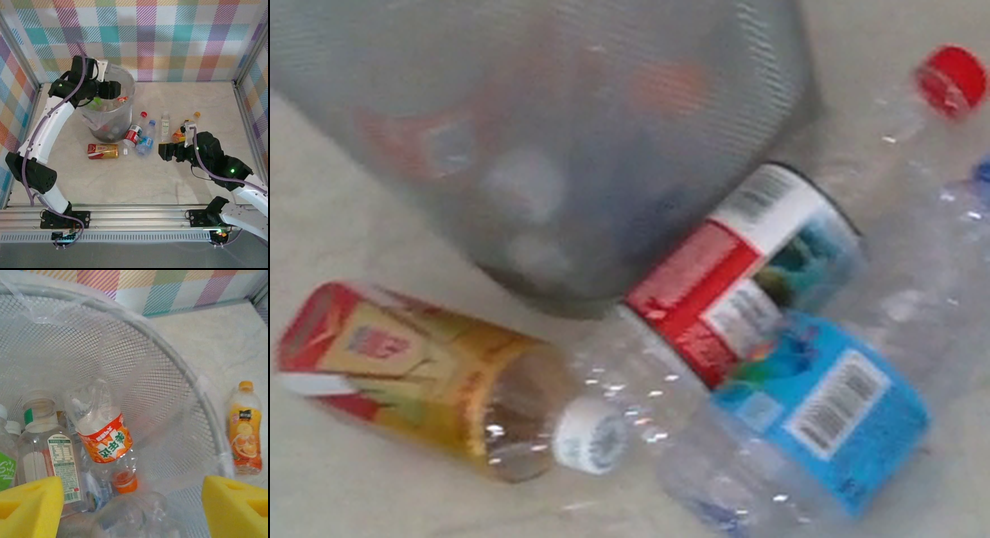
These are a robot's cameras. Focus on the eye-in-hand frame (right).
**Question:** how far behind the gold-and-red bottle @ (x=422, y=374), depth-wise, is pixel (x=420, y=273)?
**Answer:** Approx. 140 millimeters.

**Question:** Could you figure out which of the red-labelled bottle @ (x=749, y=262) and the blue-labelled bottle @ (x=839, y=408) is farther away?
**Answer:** The red-labelled bottle.

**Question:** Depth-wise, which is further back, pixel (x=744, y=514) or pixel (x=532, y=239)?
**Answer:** Pixel (x=532, y=239).

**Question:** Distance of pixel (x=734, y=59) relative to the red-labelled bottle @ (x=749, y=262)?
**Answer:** Approx. 84 millimeters.

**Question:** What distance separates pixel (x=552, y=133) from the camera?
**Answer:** Approx. 359 millimeters.

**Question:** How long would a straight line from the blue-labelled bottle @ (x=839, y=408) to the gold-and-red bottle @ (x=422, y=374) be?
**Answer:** Approx. 184 millimeters.

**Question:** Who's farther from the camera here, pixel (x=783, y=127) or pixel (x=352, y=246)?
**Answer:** Pixel (x=352, y=246).

